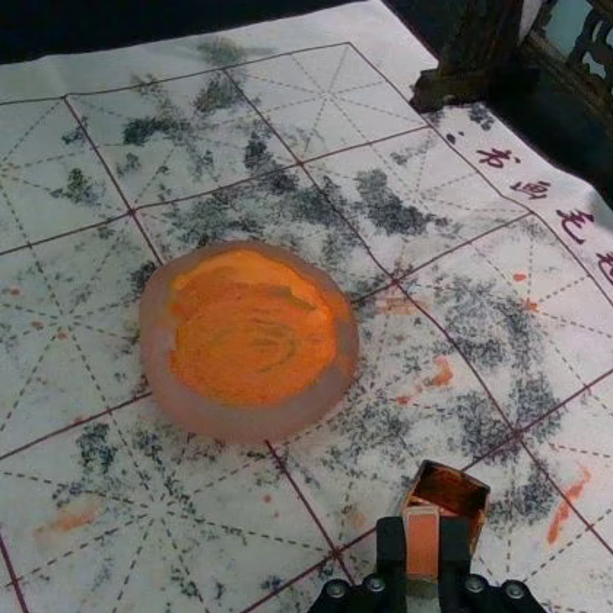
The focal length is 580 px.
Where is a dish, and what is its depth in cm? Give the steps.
Pixel: (229, 422)
Opposite edges: (140, 342), (359, 342)
Size in pixels = 359 - 140 = 219 px
Actual size ≈ 9.3 cm
Depth = focal length * actual size / size in pixels = 580 * 9.3 / 219 = 24.6 cm
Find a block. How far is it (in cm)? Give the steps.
Pixel: (422, 549)
Opposite edges: (422, 504), (422, 580)
Size in pixels = 580 - 504 = 76 px
Actual size ≈ 1.9 cm
Depth = focal length * actual size / size in pixels = 580 * 1.9 / 76 = 14.5 cm
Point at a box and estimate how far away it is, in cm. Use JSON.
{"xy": [461, 488], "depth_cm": 21.1}
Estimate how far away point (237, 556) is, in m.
0.215
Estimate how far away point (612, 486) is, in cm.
25.9
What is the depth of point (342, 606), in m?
0.127
